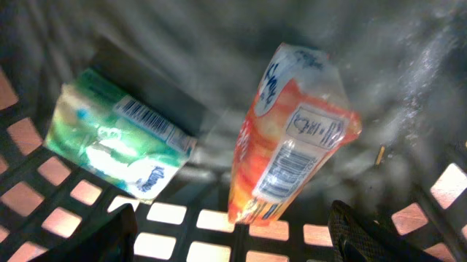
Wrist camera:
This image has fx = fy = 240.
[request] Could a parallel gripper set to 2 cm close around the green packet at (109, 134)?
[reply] nope
